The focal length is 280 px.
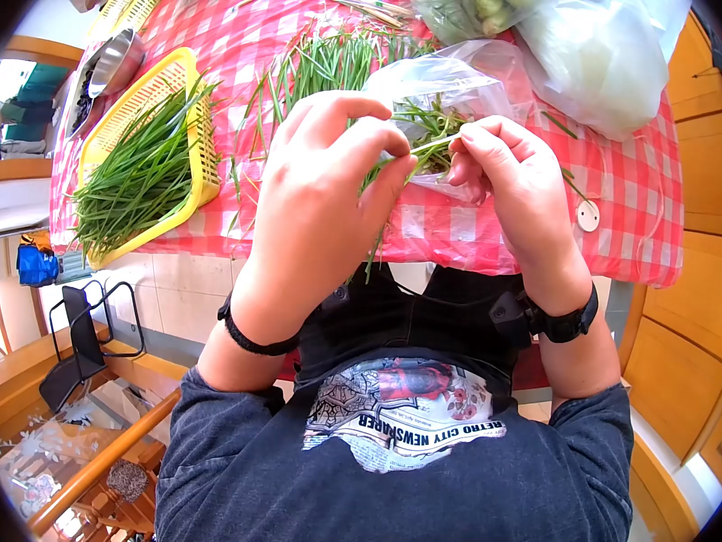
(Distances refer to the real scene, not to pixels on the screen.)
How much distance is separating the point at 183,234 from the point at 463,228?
37.7 centimetres

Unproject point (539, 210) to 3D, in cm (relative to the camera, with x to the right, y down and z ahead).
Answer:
(11.6, -4.0, 15.1)

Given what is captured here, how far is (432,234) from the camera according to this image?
11.83 inches

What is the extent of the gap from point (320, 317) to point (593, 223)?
18.07 inches

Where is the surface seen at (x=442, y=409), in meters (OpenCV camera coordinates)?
(0.092, 0.159, 0.280)

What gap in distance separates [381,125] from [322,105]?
0.036 m

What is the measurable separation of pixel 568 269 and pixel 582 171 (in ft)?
0.638

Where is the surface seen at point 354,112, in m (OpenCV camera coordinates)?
(-0.004, -0.097, 0.149)

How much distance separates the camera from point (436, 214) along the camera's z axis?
296mm

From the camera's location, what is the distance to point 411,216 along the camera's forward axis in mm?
297

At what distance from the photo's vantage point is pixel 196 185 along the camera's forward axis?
24.3cm

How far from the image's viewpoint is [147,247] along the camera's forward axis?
0.382 metres

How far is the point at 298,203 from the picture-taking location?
138mm

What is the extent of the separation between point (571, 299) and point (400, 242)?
0.188 meters

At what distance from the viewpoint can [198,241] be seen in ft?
1.131

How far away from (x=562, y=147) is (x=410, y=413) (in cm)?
36.9

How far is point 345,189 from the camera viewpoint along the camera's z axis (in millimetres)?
138

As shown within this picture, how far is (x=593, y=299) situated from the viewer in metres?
0.183
